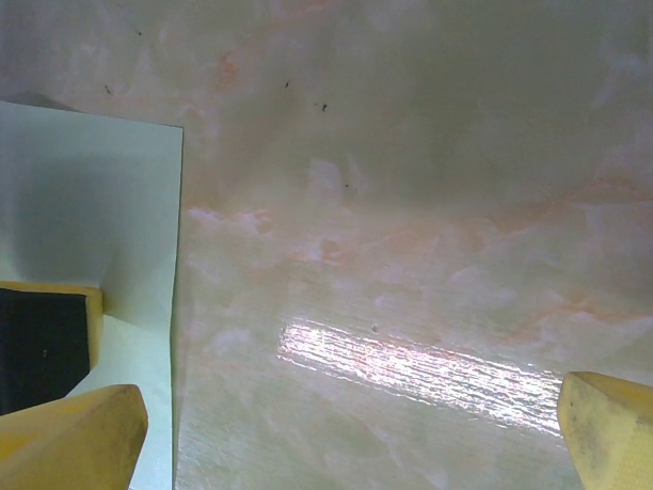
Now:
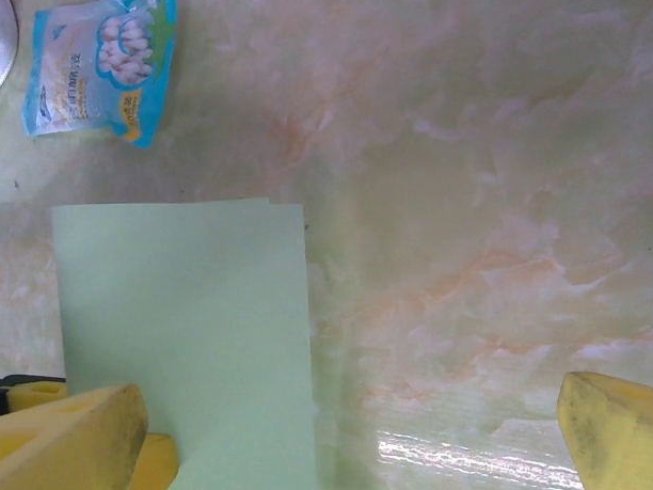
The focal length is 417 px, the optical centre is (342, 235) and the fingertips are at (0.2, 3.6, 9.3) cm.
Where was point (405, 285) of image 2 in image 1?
[462, 209]
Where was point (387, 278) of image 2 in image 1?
[437, 196]
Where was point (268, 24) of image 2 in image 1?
out of view
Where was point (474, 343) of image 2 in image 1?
[545, 299]
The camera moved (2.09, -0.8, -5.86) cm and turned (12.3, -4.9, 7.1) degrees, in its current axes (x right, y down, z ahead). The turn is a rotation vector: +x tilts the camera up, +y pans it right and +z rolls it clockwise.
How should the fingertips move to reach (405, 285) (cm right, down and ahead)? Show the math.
Same point in image 1: (462, 209)
Lens distortion: small
Corrected for the turn = (462, 209) rotated by (-12.3, 4.9, -7.1) degrees = (504, 282)
Shift in x = 504 - 405 = 99 px
Pixels from centre = 504 - 342 = 162 px
Depth = (focal length * move right - pixels from centre * move ahead) / shift = (417 * 2.09 - 162 * (-5.86)) / 99 = (871.53 - (-949.32)) / 99 = 1820.85 / 99 = 18.4 cm
Right of the camera = (x - centre x) * depth / focal length = (405 - 342) * 18.4 / 417 = 2.8 cm
Down from the camera = (y - centre y) * depth / focal length = (285 - 235) * 18.4 / 417 = 2.2 cm
From the fingertips = (right, down, depth) - fingertips = (2.8, 2.2, 18.4) - (0.2, 3.6, 9.3) = (2.6, -1.4, 9.1) cm
Is that point where the fingertips would close? no
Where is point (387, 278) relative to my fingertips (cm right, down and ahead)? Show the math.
Same point in image 1: (437, 196)
Lens distortion: small
Corrected for the turn = (437, 196) rotated by (-12.3, 4.9, -7.1) degrees = (475, 272)
Shift in x = 475 - 387 = 88 px
Pixels from centre = 475 - 342 = 133 px
Depth = (focal length * move right - pixels from centre * move ahead) / shift = (417 * 2.09 - 133 * (-5.86)) / 88 = (871.53 - (-779.38)) / 88 = 1650.91 / 88 = 18.8 cm
Right of the camera = (x - centre x) * depth / focal length = (387 - 342) * 18.8 / 417 = 2.0 cm
Down from the camera = (y - centre y) * depth / focal length = (278 - 235) * 18.8 / 417 = 1.9 cm
From the fingertips = (right, down, depth) - fingertips = (2.0, 1.9, 18.8) - (0.2, 3.6, 9.3) = (1.8, -1.7, 9.5) cm
Is that point where the fingertips would close? no
